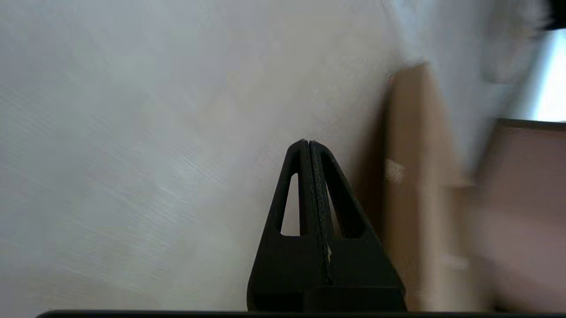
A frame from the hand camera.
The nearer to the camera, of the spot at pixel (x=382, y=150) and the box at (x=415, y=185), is the box at (x=415, y=185).
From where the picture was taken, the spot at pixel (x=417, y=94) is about 31.7 centimeters away.
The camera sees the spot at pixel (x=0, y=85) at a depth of 12.5 centimeters.
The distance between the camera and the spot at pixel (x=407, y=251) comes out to 25.7 centimeters.
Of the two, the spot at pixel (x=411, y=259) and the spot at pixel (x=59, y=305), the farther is the spot at pixel (x=411, y=259).
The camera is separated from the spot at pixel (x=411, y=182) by 28.3 centimeters.
